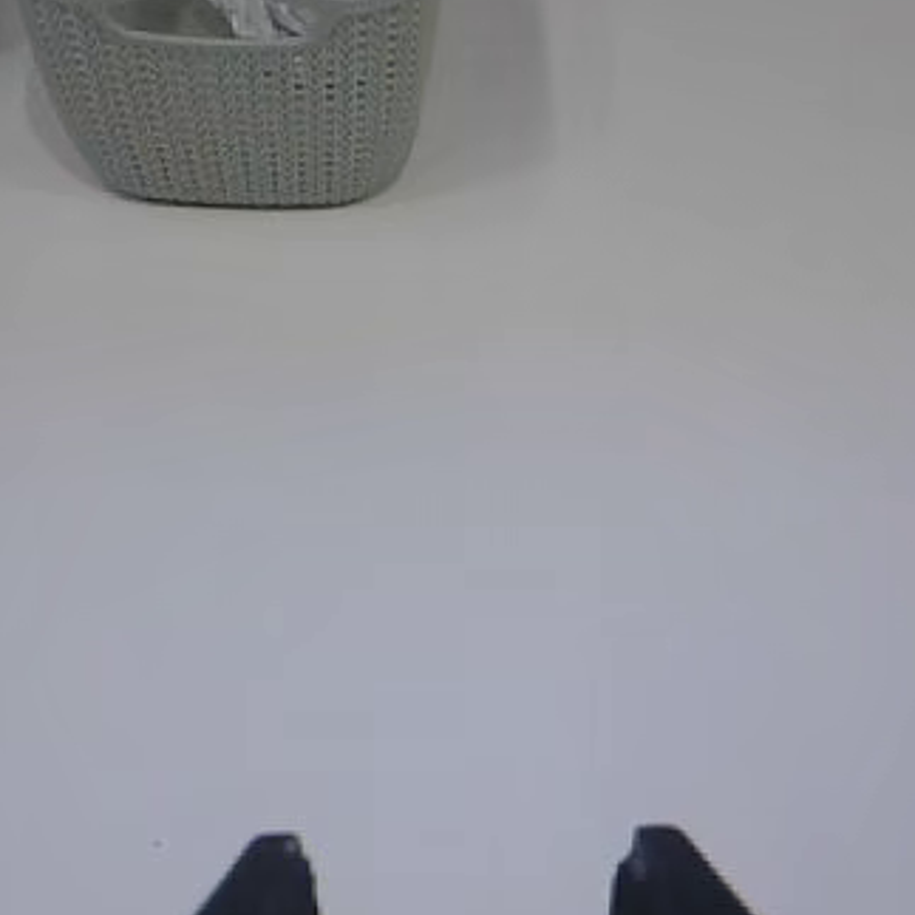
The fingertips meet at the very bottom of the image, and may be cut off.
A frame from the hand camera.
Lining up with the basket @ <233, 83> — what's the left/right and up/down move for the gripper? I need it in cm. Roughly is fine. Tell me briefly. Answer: I'd say 7 cm to the left and 3 cm up.
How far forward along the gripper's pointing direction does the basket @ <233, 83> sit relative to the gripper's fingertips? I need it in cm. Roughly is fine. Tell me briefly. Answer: Around 41 cm forward.
